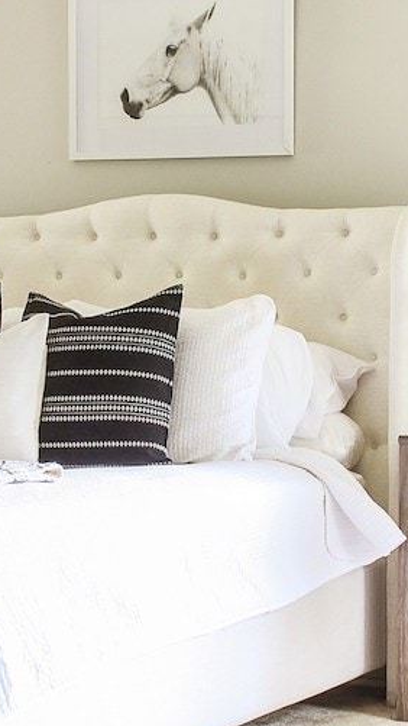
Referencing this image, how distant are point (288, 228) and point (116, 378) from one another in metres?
0.87

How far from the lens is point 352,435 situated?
4.03 meters

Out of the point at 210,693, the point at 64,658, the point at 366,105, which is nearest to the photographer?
the point at 64,658

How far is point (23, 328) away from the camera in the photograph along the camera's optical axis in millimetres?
3745

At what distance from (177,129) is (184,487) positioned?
1630 mm

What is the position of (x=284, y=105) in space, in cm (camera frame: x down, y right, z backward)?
(-70, 22, -445)

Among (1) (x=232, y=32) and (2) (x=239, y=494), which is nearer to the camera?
(2) (x=239, y=494)

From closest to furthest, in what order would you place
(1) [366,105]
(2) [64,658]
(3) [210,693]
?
(2) [64,658] < (3) [210,693] < (1) [366,105]

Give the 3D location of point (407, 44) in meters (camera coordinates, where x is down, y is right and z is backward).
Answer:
(-0.85, 0.54, -4.37)

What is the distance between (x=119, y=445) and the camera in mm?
3568

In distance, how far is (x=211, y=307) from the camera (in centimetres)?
431

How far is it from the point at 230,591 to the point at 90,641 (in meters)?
0.54

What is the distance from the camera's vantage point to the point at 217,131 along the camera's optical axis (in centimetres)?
452

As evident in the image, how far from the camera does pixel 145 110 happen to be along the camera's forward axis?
4598 millimetres

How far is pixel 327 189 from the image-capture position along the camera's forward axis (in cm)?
444

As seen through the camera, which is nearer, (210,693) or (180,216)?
(210,693)

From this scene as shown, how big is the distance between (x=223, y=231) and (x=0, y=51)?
955 millimetres

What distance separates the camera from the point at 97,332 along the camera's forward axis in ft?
12.3

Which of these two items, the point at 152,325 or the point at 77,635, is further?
the point at 152,325

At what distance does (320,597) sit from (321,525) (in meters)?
0.16

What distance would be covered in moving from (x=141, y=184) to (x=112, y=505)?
1884 millimetres

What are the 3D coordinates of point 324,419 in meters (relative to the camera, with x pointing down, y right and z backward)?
(0.13, 0.29, -3.99)

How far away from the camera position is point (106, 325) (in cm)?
376
